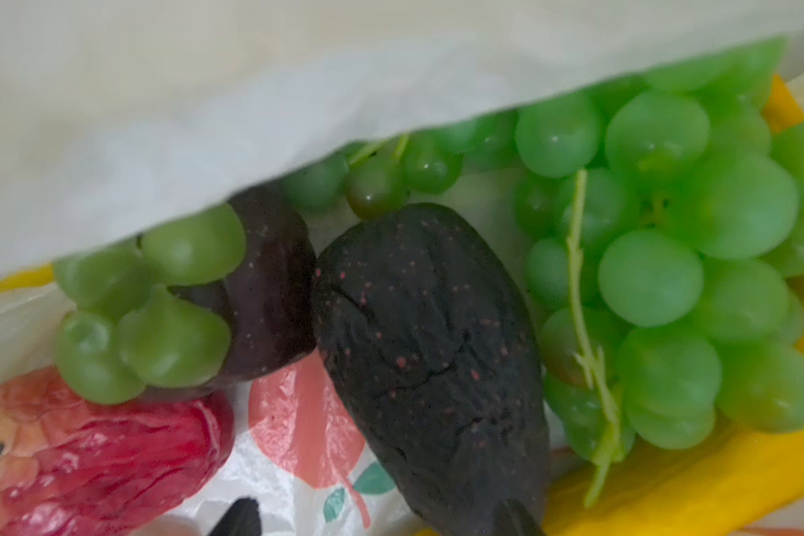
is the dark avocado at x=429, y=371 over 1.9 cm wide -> yep
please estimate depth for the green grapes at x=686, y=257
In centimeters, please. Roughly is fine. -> 9 cm
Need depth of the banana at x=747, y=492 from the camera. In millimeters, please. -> 113 mm
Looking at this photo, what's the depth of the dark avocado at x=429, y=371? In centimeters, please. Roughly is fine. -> 10 cm
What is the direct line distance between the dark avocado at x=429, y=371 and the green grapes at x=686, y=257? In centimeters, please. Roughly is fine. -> 6 cm
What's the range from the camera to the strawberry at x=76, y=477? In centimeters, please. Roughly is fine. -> 12 cm
